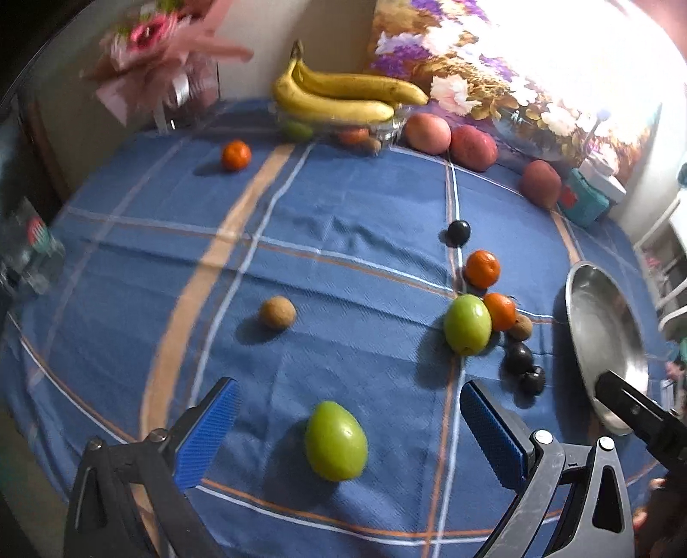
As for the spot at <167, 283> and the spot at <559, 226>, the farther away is the spot at <559, 226>.
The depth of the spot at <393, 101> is 28.5 centimetres.
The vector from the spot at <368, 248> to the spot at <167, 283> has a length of 19.2 centimetres.
